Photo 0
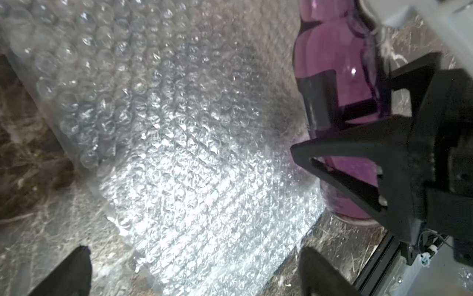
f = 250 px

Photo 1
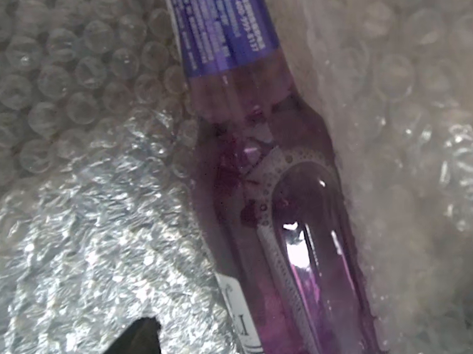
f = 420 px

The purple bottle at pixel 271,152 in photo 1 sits 115 millimetres from the camera.
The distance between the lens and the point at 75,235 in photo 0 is 121 millimetres.
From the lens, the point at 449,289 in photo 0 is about 654 millimetres away.
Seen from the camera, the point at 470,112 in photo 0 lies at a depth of 132 millimetres.
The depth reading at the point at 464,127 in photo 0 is 130 millimetres.
